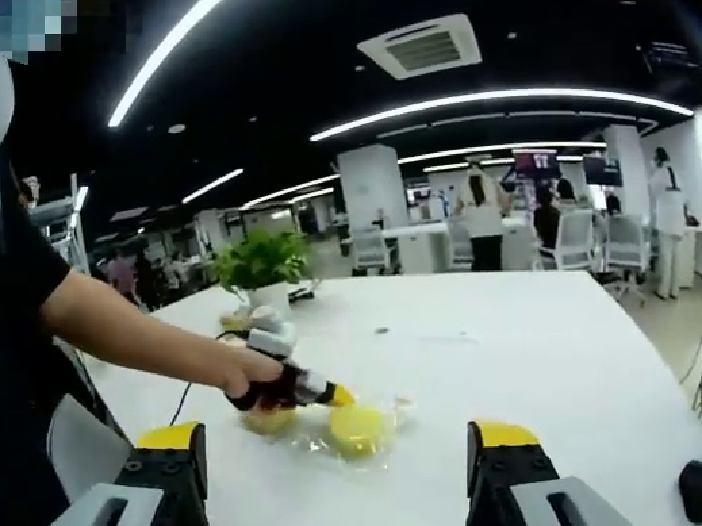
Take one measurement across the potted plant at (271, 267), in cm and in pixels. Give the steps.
Actual size: about 25.7 cm
Endpoints: (231, 244), (296, 281)
Size in pixels = sqrt((296 - 231)^2 + (281 - 244)^2) = 75 px
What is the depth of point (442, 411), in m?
0.392
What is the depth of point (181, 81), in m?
1.830
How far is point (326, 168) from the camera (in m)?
5.167
